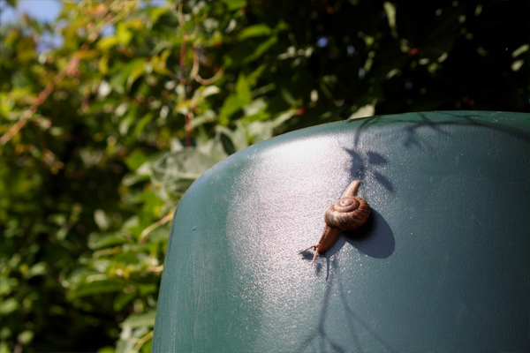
The overall length of the brown snail shell at pixel x=342, y=218 works out to 60 mm.
